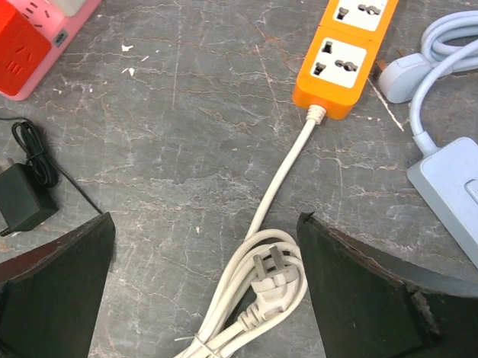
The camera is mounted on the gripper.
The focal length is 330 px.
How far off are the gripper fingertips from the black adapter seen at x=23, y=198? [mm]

197 mm

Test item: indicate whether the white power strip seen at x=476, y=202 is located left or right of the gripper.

right

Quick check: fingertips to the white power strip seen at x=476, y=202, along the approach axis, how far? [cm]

5.2 cm

